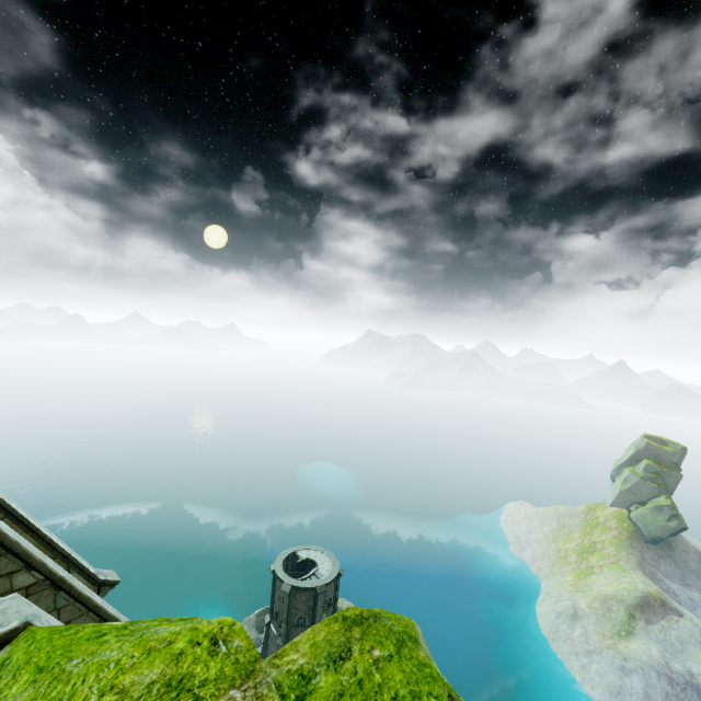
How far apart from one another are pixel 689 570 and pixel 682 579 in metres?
2.66

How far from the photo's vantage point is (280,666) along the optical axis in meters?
2.62

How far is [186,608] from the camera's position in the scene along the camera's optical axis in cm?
5362

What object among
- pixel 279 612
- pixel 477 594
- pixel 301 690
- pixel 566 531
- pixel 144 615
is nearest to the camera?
pixel 301 690

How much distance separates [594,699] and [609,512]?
3246cm

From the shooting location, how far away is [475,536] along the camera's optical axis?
77875mm

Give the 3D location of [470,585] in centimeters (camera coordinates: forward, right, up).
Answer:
(6588, 2254, -4416)

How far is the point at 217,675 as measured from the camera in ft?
4.54

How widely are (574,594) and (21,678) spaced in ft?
234

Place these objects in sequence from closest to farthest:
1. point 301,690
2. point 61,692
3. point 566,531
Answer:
point 61,692 → point 301,690 → point 566,531

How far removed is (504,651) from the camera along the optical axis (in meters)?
50.5

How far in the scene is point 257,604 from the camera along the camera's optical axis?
5903cm

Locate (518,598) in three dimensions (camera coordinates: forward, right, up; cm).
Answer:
(6084, 2919, -4307)

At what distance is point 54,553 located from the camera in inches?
488

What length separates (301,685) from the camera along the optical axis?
8.13 feet

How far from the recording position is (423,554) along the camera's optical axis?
76.1 meters

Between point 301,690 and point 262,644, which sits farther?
point 262,644

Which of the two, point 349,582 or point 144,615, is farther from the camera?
point 349,582

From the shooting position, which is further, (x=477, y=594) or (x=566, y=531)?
(x=566, y=531)

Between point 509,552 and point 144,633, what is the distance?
3325 inches

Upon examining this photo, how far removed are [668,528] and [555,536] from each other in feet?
57.3

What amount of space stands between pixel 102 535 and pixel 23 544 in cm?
9261

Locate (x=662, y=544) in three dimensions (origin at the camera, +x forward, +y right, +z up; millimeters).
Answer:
(59219, 52649, -32848)
